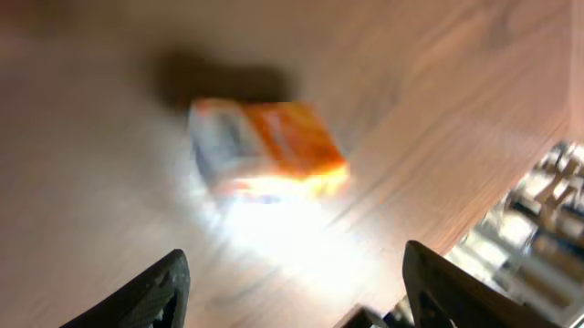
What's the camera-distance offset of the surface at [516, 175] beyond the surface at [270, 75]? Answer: That's about 0.195 m.
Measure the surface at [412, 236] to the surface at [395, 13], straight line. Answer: Straight line: 0.235 m.
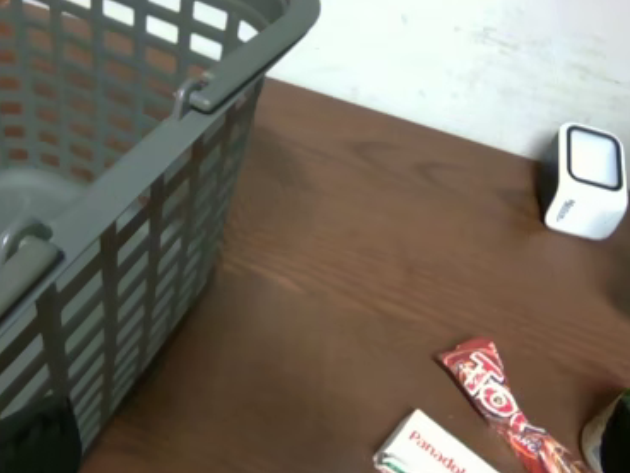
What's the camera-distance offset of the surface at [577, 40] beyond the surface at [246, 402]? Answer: That's about 0.201 m.
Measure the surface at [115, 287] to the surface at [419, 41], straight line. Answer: Straight line: 0.551 m.
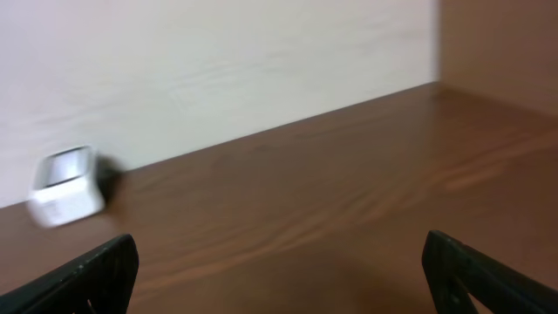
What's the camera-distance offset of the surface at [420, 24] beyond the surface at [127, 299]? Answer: That's about 0.515 m.
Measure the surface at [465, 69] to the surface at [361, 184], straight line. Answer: Straight line: 0.395 m.
